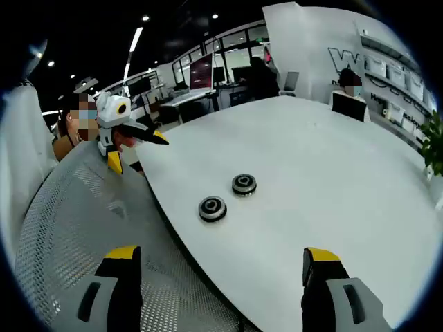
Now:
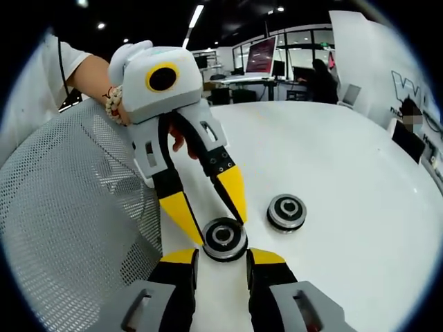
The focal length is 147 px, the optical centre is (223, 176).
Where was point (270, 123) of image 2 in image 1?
[219, 131]
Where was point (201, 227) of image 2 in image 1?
[194, 209]
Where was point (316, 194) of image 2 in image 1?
[262, 169]
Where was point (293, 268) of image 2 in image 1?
[259, 212]
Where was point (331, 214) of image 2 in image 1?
[275, 177]
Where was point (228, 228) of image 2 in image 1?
[213, 200]
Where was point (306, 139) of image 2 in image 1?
[249, 135]
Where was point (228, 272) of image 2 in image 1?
[220, 226]
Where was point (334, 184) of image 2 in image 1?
[275, 159]
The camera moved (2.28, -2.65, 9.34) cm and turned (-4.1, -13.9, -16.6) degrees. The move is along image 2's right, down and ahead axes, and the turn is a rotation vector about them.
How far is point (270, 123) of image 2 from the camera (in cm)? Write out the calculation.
Same point in image 1: (219, 131)
Lens distortion: too large to triangulate
Estimated depth ≈ 36.7 cm
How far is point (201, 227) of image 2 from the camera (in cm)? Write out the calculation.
Same point in image 1: (194, 209)
Lens distortion: small
Corrected for the turn = (194, 209) rotated by (4.1, 13.9, 16.6) degrees = (223, 193)
Shift in y = 193 - 227 = -34 px
Pixels from centre = 193 - 176 = 17 px
Depth = (focal length × move down - pixels from centre × move ahead) / shift = (147 × (-2.65) - 17 × 9.34) / (-34) = (-389.55 - 158.78) / (-34) = -548.33 / (-34) = 16.1 cm
